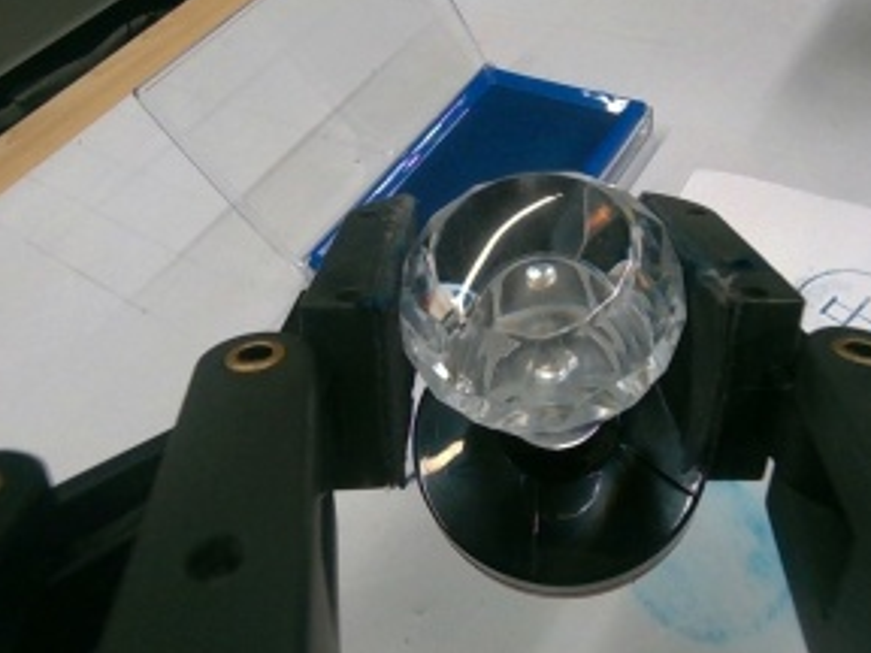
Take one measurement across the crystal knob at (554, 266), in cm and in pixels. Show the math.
Physical size ≈ 3.9 cm
Endpoints: (493, 425), (588, 180)
Apparent size = √((588 − 493)² + (425 − 180)²) = 263 px
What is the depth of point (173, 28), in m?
0.476
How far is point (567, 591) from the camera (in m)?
0.098
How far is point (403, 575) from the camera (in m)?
0.195
